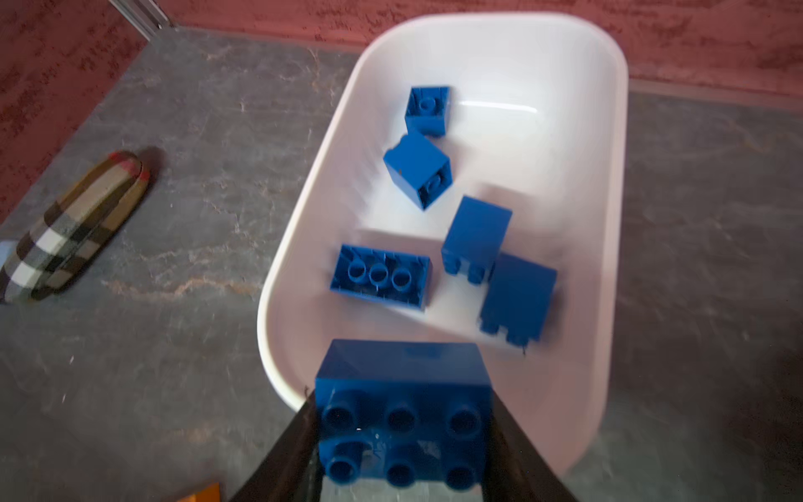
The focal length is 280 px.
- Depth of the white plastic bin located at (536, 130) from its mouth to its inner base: 0.063 m
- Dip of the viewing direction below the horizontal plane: 67 deg
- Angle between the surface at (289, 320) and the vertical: 14 deg
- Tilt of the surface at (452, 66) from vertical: 10 deg
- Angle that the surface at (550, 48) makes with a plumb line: 7 deg
